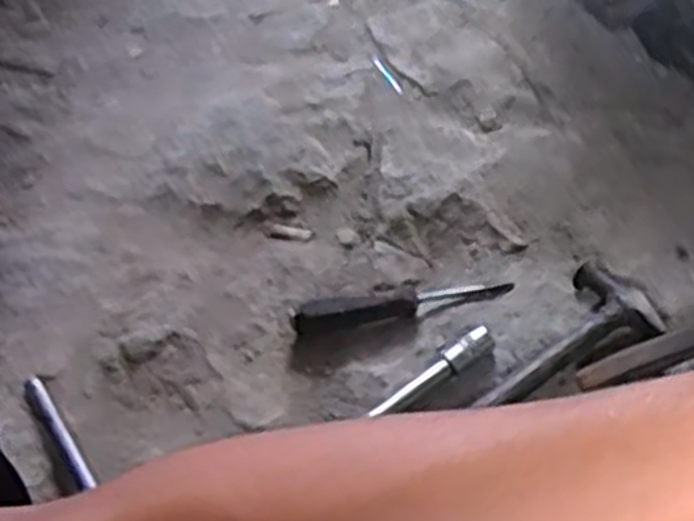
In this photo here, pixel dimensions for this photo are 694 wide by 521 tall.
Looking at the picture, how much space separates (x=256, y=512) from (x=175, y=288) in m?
0.480

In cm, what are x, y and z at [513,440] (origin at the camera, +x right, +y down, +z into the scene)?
(4.7, 5.1, 26.2)

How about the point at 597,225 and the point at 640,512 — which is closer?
the point at 640,512

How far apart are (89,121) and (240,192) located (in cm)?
15.1

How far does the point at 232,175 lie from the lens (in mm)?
777

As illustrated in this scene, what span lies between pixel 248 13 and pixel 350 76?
126 mm

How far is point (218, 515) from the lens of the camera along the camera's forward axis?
0.271 metres

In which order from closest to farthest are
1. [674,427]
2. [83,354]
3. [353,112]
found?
[674,427], [83,354], [353,112]

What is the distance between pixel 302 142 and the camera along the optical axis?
2.589 feet

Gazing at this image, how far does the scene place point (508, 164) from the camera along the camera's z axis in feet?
2.511

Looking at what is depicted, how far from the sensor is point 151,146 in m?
0.788

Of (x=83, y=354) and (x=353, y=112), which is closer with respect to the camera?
(x=83, y=354)

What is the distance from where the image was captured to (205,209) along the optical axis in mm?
776

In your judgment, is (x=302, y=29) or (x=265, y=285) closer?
(x=265, y=285)

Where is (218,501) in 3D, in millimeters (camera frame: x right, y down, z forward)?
(-35, 67, 273)

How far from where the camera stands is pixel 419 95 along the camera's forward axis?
81.3cm

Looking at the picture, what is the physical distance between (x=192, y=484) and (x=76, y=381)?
0.451m

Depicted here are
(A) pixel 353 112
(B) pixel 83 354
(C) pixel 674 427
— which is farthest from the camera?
(A) pixel 353 112

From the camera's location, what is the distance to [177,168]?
782 mm

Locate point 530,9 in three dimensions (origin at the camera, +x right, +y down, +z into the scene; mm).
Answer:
(170, -233, 847)

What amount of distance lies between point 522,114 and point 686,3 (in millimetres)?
177

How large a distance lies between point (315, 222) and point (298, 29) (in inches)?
8.54

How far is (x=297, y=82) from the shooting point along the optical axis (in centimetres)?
82.3
